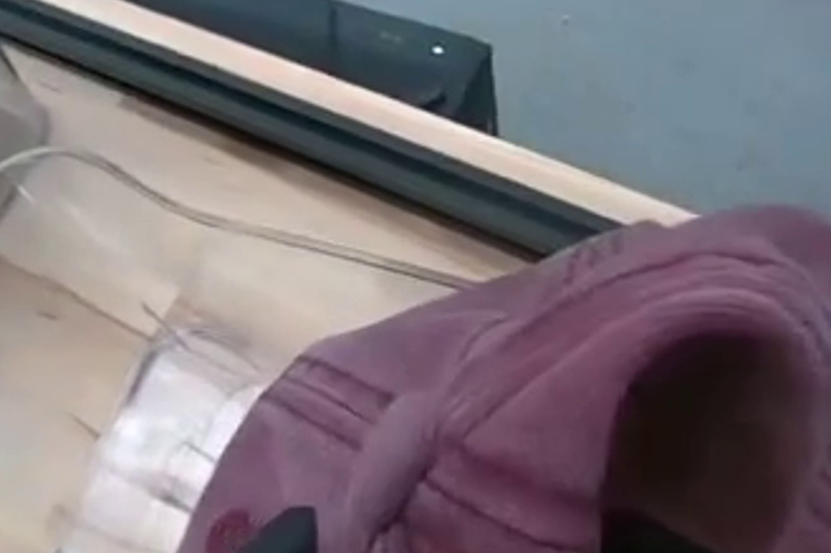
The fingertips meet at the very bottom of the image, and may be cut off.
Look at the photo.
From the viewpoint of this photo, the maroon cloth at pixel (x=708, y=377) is four inches away.
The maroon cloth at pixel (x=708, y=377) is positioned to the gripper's right.
